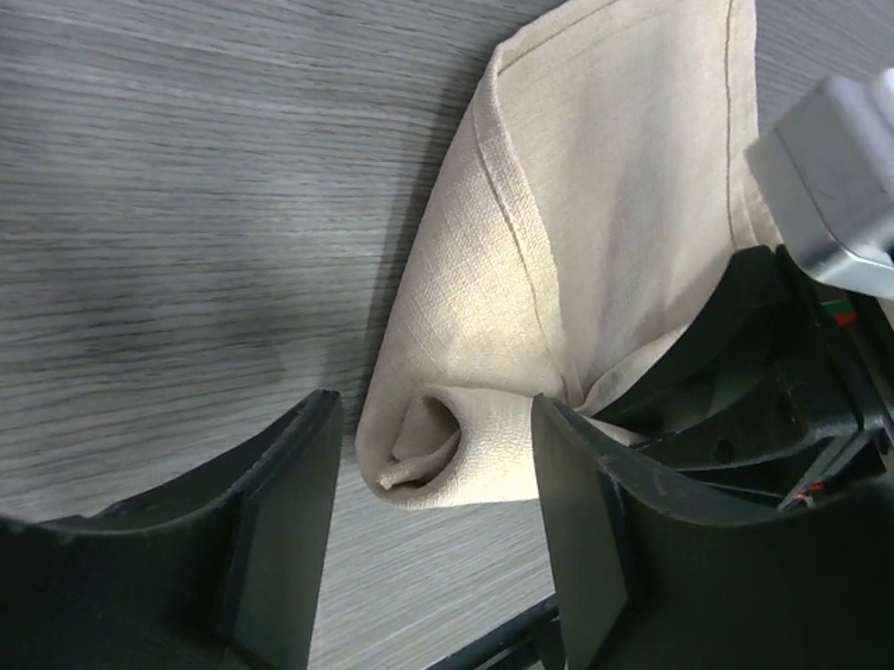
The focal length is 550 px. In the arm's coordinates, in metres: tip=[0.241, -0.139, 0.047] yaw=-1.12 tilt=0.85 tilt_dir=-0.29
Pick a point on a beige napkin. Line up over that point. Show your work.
Beige napkin: pixel (594, 203)
Where the gripper would land: (374, 373)
Gap right in the image: about 0.108 m
Gap up in the image: about 0.050 m
Image right, in the arm's axes = (cos(yaw), sin(yaw)) = (cos(-1.12), sin(-1.12)) = (0.436, -0.900)
Image up, in the arm's axes = (-sin(yaw), cos(yaw)) = (0.900, 0.436)
Move = gap right * image right + gap up * image up = 0.108 * (0.436, -0.900) + 0.050 * (0.900, 0.436) = (0.092, -0.075) m
New position = tip + move = (0.241, -0.139) + (0.092, -0.075) = (0.333, -0.214) m
Distance to move = sqrt(0.092^2 + (-0.075)^2) = 0.119 m
Lined up before the move (within 0.02 m)? 0.119 >= 0.02, so no
